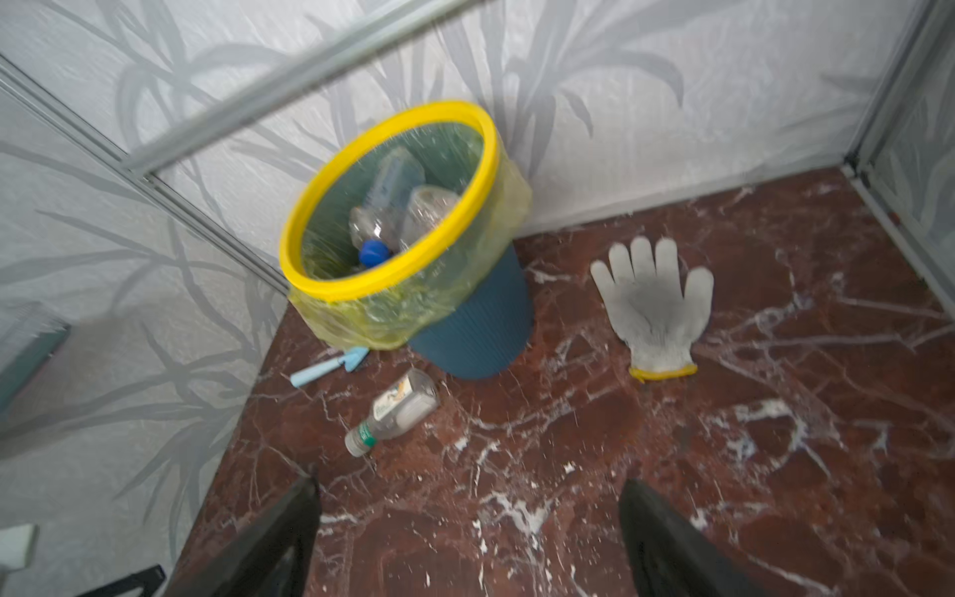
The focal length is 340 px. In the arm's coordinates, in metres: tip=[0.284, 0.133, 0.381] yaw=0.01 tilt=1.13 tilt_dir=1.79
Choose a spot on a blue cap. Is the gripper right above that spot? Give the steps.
Blue cap: at (373, 253)
Going straight down, the gripper lands at: (601, 540)
Error right in the image: about -0.174 m
Error up in the image: about 0.264 m
Image right, in the arm's axes = (cos(yaw), sin(yaw)) = (cos(0.01), sin(0.01)) = (1.000, 0.010)
Image up, in the arm's axes = (-sin(yaw), cos(yaw)) = (-0.010, 1.000)
Move = error right * image right + error up * image up = -0.174 * (1.000, 0.010) + 0.264 * (-0.010, 1.000) = (-0.177, 0.262) m
New position = tip + move = (0.284, 0.133) + (-0.177, 0.262) = (0.107, 0.395) m
Length of the move = sqrt((-0.177)^2 + 0.262^2) = 0.316 m
Lined up (within 0.02 m)? 0.316 >= 0.02, so no
